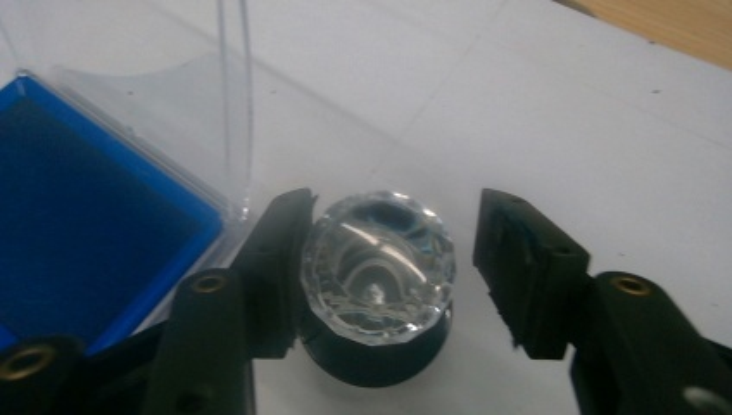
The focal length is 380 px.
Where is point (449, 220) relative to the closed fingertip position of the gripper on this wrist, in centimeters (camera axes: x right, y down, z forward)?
(2.8, -0.1, 4.9)

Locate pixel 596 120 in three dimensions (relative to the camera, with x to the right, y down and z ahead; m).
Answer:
(0.114, -0.043, 0.183)

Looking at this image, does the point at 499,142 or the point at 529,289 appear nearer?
the point at 529,289

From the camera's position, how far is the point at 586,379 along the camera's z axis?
0.07 meters

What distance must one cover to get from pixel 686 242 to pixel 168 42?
272 mm

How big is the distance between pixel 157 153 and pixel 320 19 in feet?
0.38

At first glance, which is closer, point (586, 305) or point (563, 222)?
point (586, 305)

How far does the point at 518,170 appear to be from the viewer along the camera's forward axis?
0.17 m

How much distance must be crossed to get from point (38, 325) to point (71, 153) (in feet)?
0.24

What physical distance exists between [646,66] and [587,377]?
20.0 cm

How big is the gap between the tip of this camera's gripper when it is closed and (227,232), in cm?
7.1

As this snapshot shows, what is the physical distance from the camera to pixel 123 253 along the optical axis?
0.14m

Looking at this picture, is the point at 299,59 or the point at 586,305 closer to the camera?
the point at 586,305

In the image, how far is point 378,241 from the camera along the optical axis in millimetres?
90

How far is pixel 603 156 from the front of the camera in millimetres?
175

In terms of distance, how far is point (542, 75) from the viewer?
7.68 inches

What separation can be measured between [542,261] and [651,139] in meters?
0.15

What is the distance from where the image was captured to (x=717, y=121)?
0.18 meters

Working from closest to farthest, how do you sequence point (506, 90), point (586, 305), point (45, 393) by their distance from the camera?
point (45, 393) → point (586, 305) → point (506, 90)

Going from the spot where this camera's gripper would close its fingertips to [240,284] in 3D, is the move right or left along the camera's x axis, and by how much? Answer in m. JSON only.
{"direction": "left", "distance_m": 0.032}

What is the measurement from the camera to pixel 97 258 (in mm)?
140

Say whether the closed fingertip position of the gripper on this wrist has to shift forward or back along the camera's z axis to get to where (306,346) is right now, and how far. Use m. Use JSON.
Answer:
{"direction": "forward", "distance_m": 0.024}

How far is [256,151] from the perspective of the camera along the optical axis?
6.98 inches

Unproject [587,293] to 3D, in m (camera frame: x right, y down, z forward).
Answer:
(0.042, 0.016, 0.070)

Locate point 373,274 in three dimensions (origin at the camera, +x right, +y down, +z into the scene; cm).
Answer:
(0.2, 1.6, 8.8)

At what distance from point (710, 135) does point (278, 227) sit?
0.21 meters

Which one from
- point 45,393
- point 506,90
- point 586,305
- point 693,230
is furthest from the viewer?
point 506,90
